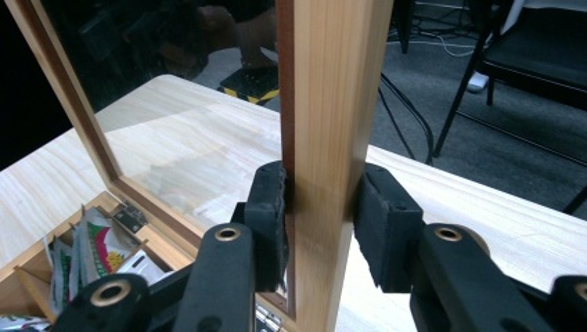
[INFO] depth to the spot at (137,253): 22 cm
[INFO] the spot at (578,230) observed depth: 27 cm
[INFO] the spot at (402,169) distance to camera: 34 cm
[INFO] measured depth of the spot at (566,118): 121 cm
